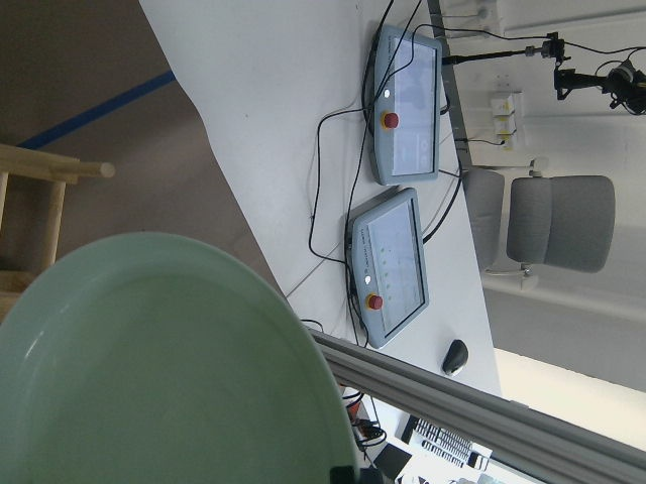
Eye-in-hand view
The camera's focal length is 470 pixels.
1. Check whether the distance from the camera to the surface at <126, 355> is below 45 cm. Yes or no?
Yes.
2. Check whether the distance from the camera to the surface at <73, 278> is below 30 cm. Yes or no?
Yes.
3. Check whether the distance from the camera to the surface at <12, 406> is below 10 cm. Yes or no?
No.
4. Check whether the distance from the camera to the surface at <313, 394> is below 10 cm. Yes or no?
No.
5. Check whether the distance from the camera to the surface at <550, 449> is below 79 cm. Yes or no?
Yes.
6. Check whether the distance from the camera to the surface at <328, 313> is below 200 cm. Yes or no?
Yes.
